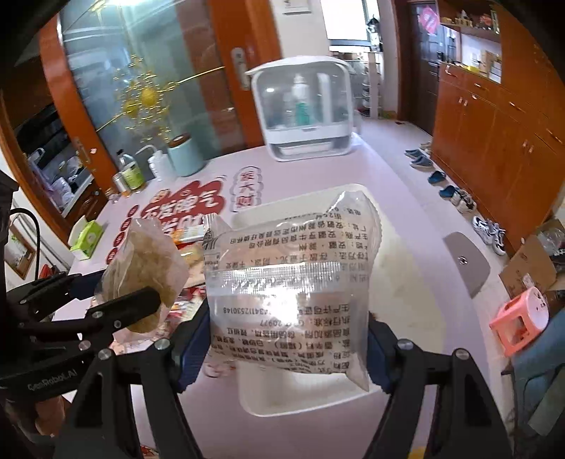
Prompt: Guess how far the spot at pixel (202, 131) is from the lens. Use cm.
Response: approx. 69.9 cm

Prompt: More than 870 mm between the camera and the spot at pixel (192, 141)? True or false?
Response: false

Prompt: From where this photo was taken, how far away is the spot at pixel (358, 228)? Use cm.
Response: approx. 9.4 cm

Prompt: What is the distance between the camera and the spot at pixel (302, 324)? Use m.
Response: approx. 0.082 m

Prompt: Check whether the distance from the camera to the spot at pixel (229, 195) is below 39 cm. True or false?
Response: false

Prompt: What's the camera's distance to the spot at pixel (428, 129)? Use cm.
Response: approx. 208.4 cm

